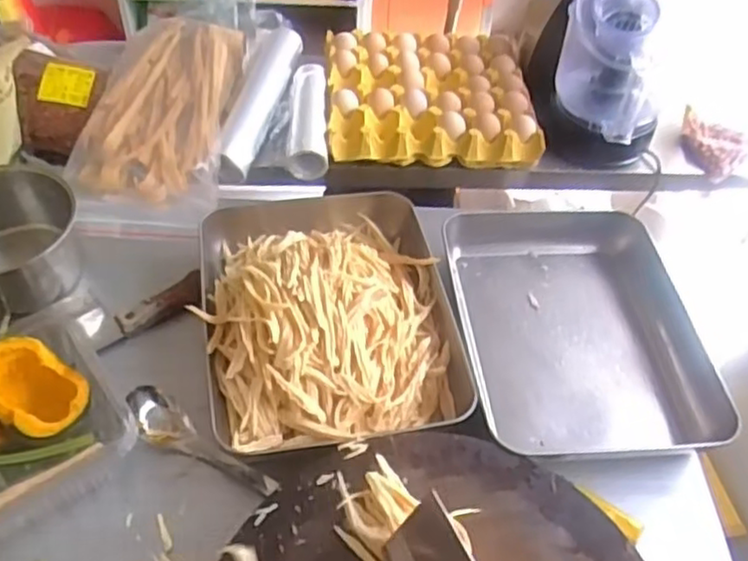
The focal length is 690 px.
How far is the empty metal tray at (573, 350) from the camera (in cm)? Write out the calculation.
Endpoints: (445, 222), (737, 434)
True span ~ 37.6 cm
Span in pixels = sqrt((737 - 445)**2 + (434 - 222)**2) = 361 px
Distance = focal length * true span / span in pixels = 690 * 37.6 / 361 = 71.9 cm
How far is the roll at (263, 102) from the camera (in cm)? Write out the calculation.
Endpoints: (286, 27), (224, 183)
True span ~ 23.4 cm
Span in pixels = sqrt((286 - 224)**2 + (183 - 27)**2) = 168 px
Distance = focal length * true span / span in pixels = 690 * 23.4 / 168 = 96.1 cm
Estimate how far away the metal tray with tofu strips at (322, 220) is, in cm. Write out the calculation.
Endpoints: (207, 376), (474, 376)
True span ~ 26.6 cm
Span in pixels = 474 - 207 = 267 px
Distance = focal length * true span / span in pixels = 690 * 26.6 / 267 = 68.7 cm
